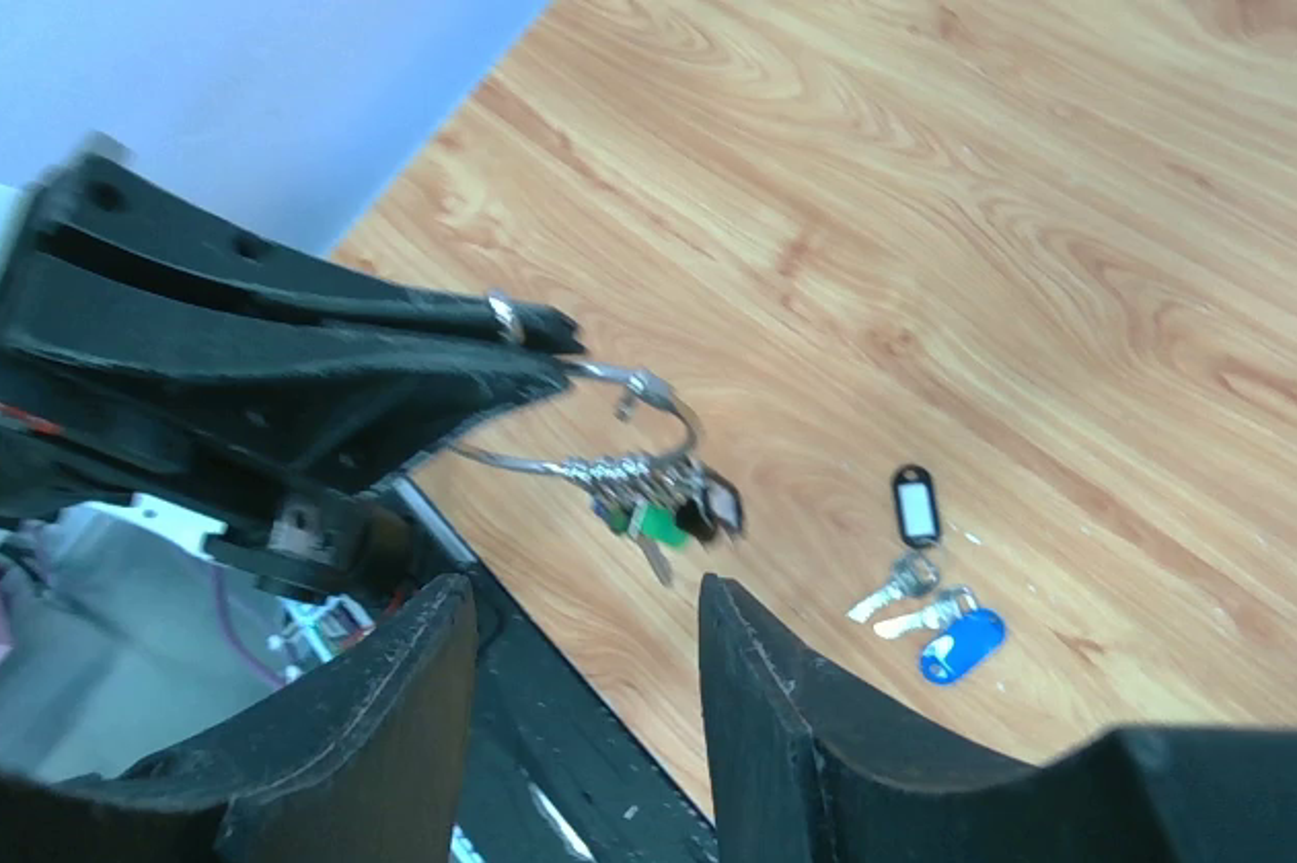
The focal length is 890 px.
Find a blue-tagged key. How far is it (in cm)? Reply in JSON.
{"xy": [973, 638], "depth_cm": 45.8}
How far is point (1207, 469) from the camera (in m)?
0.440
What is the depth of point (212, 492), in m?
0.235
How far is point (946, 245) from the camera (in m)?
0.525
